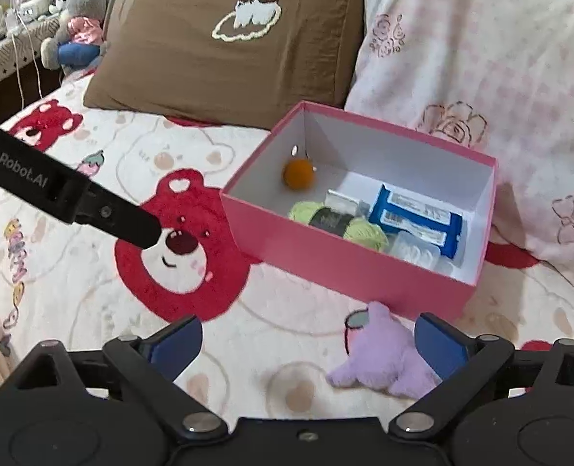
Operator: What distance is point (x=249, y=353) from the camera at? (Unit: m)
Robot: 0.375 m
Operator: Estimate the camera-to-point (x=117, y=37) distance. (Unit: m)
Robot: 0.728 m
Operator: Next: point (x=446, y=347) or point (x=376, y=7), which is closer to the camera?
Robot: Point (x=446, y=347)
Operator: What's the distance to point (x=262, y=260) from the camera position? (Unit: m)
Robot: 0.459 m
